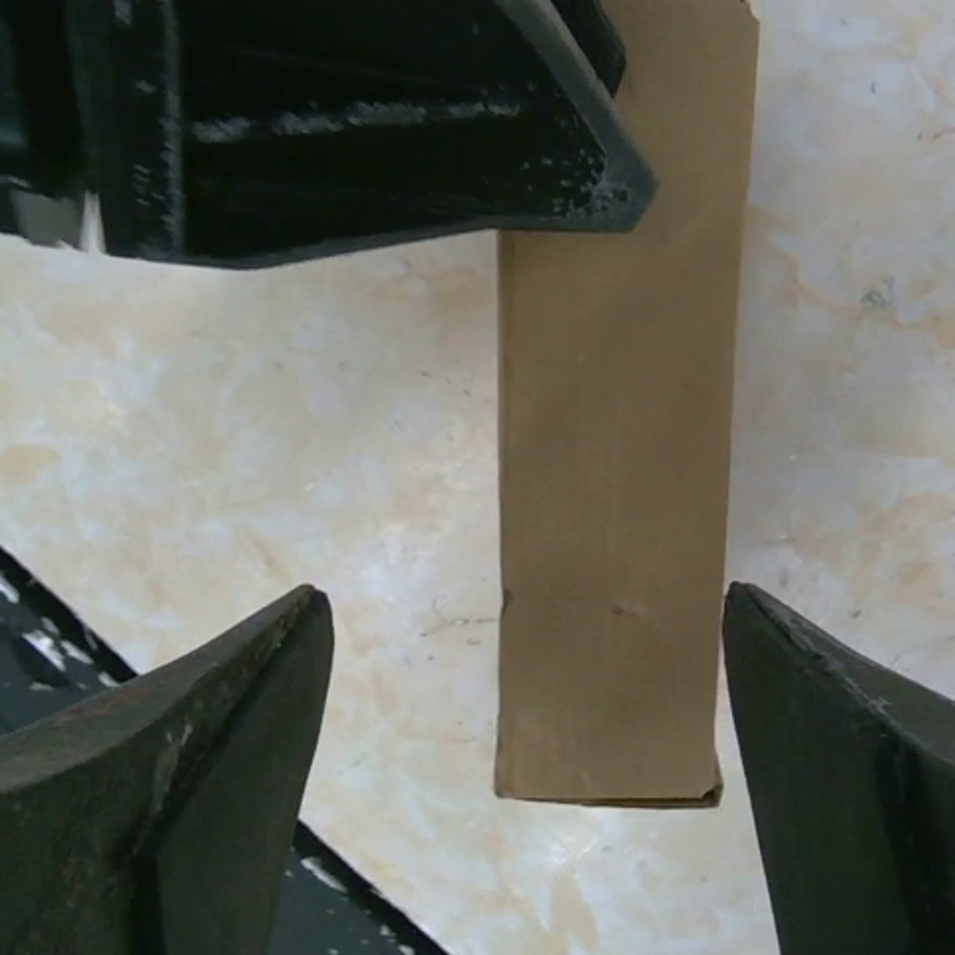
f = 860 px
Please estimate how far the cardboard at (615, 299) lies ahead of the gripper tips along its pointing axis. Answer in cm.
6.5 centimetres
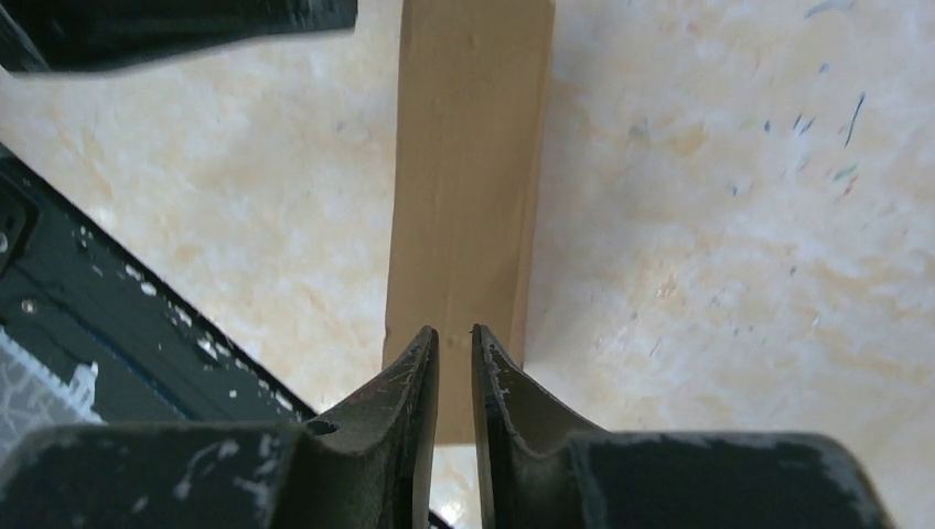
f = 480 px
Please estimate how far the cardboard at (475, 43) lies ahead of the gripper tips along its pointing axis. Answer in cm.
9.0 centimetres
